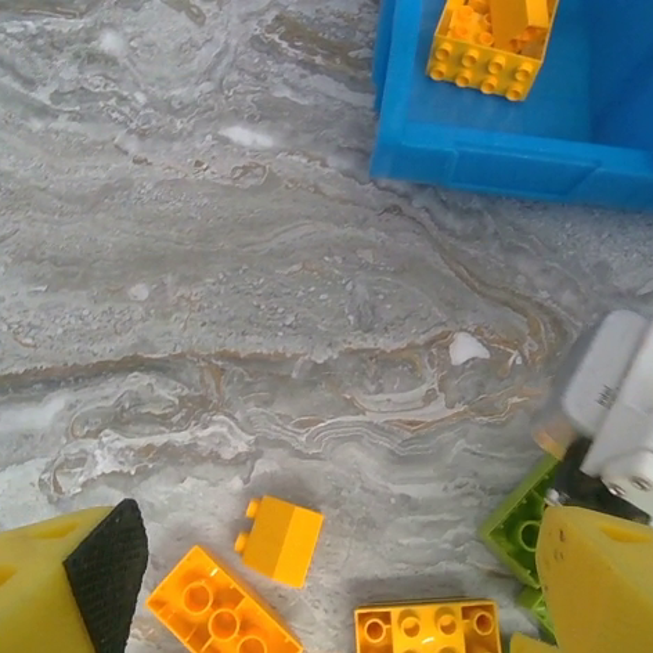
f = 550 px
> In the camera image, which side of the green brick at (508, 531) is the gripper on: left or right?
Left.
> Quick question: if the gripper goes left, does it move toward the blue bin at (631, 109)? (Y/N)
N.
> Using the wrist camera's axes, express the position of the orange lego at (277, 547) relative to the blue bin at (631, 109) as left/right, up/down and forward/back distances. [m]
0.188 metres left, then 0.214 metres down, then 0.063 metres back.
